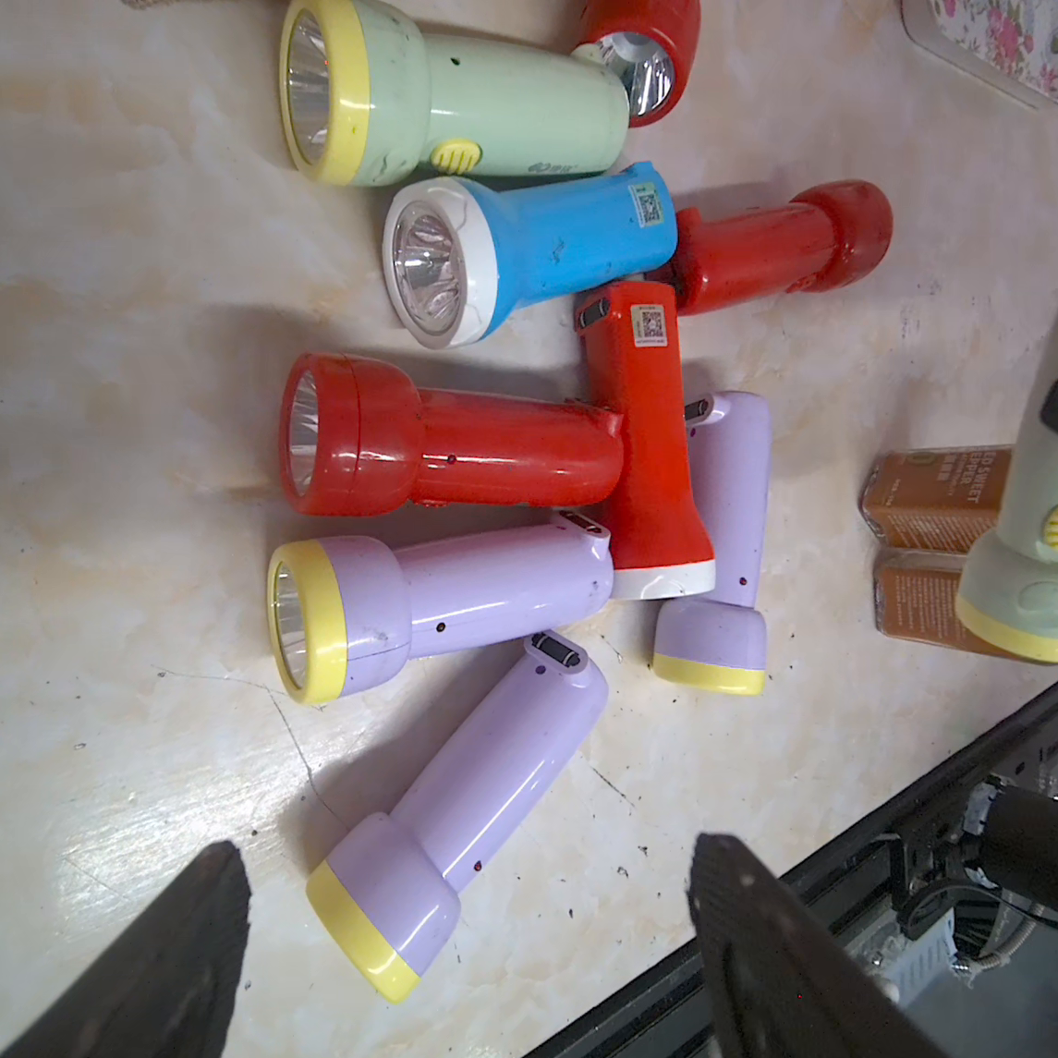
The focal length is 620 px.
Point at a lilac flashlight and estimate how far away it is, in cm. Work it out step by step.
Pixel: (711, 629)
Opposite edges: (708, 689), (718, 393)
Span in pixels = sqrt((718 - 708)**2 + (689 - 393)**2) = 296 px
Real span ~ 11.7 cm
Depth = focal length * real span / span in pixels = 620 * 11.7 / 296 = 24.5 cm
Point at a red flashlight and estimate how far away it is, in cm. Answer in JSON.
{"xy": [810, 244], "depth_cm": 27.6}
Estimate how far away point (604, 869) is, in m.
0.281
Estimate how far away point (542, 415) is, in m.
0.216
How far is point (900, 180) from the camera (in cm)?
37.2
